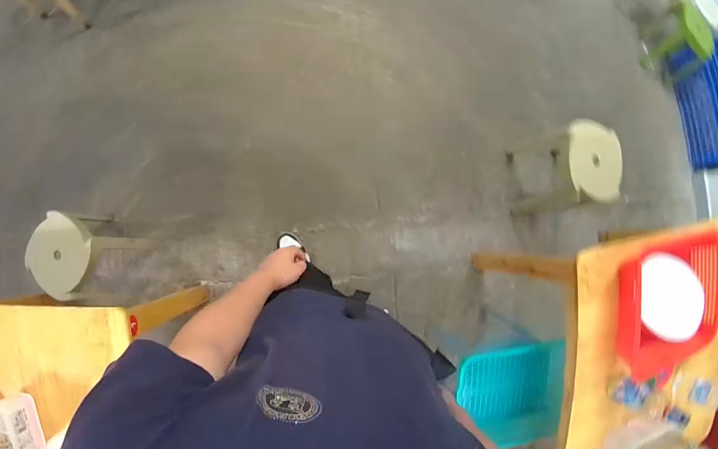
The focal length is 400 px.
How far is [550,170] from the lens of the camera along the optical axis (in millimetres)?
1611

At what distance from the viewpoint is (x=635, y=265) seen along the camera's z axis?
712 millimetres

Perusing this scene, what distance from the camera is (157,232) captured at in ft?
4.63

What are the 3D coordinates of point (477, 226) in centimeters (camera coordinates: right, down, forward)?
(48.1, 1.0, 153.9)

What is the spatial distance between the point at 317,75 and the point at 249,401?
142.3cm

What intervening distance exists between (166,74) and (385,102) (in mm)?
934

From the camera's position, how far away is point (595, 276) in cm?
77.8

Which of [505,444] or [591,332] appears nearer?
[591,332]

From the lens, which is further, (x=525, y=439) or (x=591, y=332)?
(x=525, y=439)

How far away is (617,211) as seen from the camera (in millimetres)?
1561

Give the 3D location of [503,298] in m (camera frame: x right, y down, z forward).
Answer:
(0.604, 0.306, 1.536)

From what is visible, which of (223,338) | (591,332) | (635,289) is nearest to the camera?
(223,338)

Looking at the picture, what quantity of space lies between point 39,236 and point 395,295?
1288 mm

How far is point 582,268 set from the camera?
0.78 meters

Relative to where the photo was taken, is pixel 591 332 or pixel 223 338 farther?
pixel 591 332

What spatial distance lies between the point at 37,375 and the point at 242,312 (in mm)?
612

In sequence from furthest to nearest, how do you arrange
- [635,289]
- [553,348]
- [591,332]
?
[553,348], [591,332], [635,289]

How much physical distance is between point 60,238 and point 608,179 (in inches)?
70.20

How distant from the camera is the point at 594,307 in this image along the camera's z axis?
77.4 centimetres

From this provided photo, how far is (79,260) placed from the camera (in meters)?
0.96

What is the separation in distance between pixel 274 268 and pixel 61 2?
5.730 ft

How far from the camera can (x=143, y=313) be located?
0.92 meters

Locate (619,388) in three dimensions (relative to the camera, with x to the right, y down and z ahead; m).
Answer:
(0.634, 0.385, 0.721)
